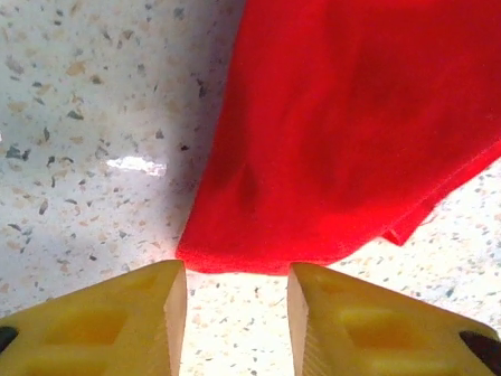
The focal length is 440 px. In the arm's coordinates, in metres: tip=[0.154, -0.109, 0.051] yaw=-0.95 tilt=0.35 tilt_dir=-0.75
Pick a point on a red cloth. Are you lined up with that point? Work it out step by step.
Red cloth: pixel (413, 36)
Spot straight below the gripper: (188, 186)
Offset right in the picture ≈ 0.069 m
Offset up in the picture ≈ 0.042 m
Picture right, in the arm's axes = (cos(yaw), sin(yaw)) = (cos(-0.95), sin(-0.95)) = (0.582, -0.813)
Picture up, in the arm's axes = (-sin(yaw), cos(yaw)) = (0.813, 0.582)
Move = offset right × picture right + offset up × picture up = 0.069 × (0.582, -0.813) + 0.042 × (0.813, 0.582) = (0.074, -0.032) m
Goal = tip + move = (0.154, -0.109) + (0.074, -0.032) = (0.228, -0.141) m
Distance to move = √(0.074² + (-0.032)²) = 0.081 m
Lined up (within 0.02 m)? 0.081 ≥ 0.02, so no
